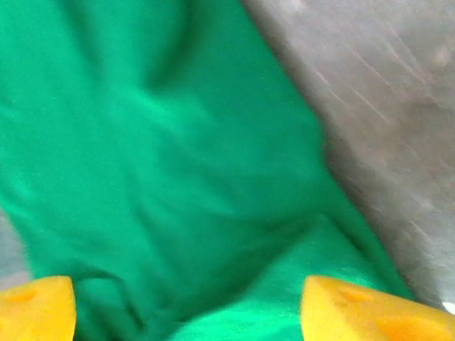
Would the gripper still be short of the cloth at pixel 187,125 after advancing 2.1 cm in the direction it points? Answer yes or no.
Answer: Yes.
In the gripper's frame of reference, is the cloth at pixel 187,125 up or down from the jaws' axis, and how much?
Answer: 2.4 cm up.
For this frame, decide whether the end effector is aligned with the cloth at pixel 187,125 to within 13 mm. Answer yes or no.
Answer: No.
